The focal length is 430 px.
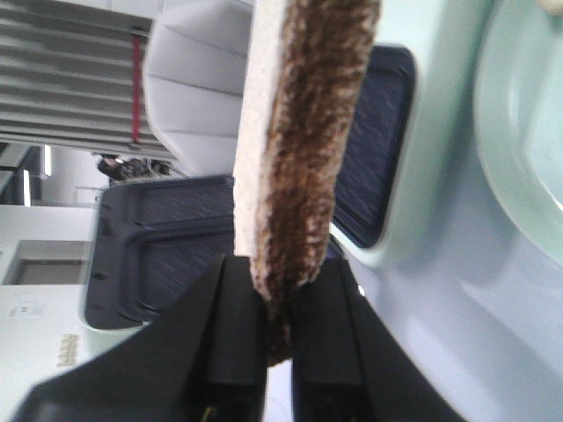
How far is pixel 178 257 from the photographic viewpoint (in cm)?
35.4

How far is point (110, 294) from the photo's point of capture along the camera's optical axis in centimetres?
30.5

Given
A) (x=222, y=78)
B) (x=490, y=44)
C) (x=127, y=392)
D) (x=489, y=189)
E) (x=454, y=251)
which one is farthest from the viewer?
(x=222, y=78)

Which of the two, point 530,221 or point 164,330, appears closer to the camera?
point 164,330

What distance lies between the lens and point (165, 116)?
127.9cm

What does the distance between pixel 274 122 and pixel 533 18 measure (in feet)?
0.76

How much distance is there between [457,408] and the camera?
0.30 meters

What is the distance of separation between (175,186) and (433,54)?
0.30 m

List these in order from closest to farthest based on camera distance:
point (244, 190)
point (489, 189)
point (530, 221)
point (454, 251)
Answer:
point (244, 190)
point (530, 221)
point (489, 189)
point (454, 251)

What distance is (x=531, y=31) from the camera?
246 millimetres

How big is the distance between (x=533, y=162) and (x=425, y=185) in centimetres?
6.3

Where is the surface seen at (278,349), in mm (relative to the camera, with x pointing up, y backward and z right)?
(-38, -105, -1)

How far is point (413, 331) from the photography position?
1.130ft

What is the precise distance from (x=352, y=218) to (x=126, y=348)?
0.890 feet

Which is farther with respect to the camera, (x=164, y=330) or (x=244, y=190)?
(x=244, y=190)

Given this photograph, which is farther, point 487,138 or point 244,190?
point 487,138

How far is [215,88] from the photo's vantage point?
1293 millimetres

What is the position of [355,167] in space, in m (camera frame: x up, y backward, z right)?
(0.019, -0.334, 0.057)

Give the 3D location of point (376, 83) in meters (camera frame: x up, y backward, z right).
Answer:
(0.078, -0.310, 0.067)

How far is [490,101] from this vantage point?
0.858 ft

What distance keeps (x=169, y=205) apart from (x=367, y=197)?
211mm

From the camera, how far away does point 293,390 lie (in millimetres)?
84

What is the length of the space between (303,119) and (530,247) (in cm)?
22.4
